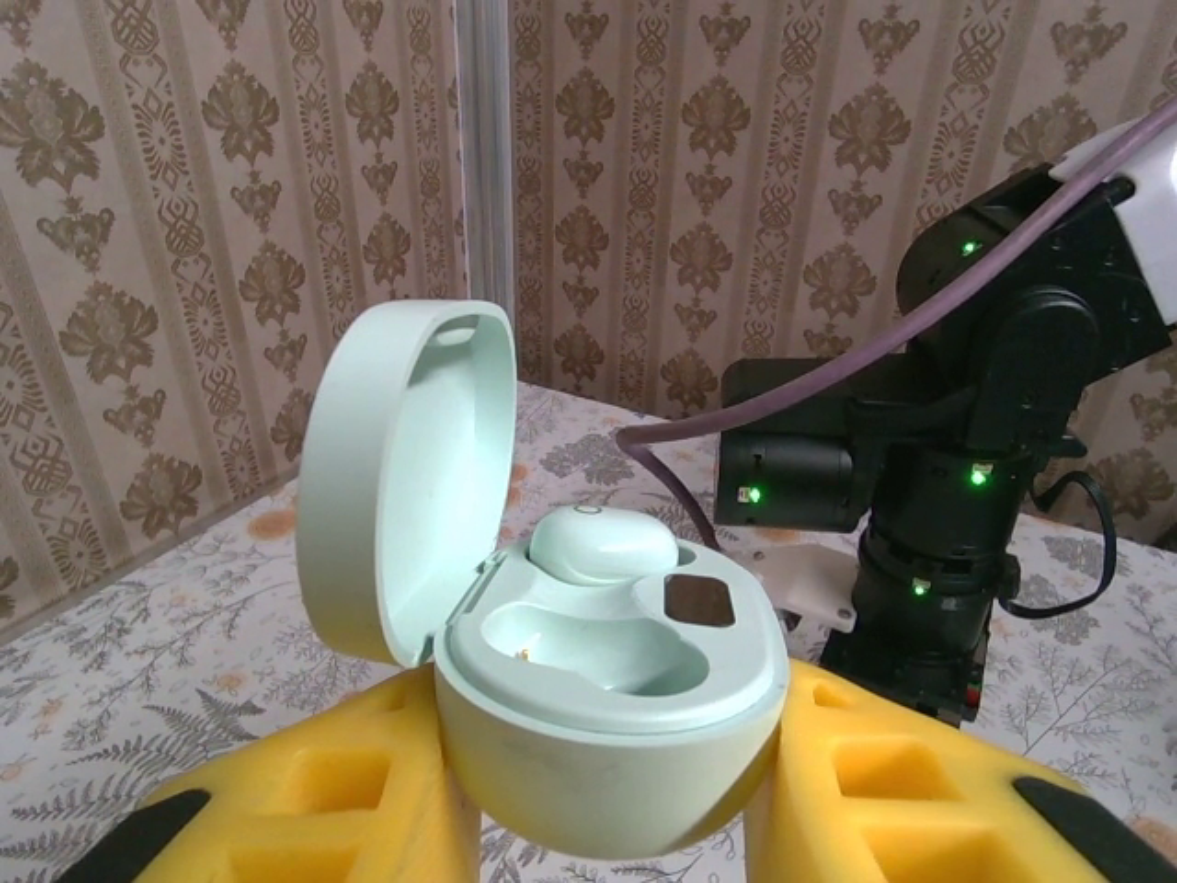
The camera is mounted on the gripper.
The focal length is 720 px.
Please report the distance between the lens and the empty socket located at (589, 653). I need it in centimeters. approx. 8.3 cm
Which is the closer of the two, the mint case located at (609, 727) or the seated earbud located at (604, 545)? the mint case
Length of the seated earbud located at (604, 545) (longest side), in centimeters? approx. 2.0 cm
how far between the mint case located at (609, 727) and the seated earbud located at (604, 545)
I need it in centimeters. approx. 3.4 cm
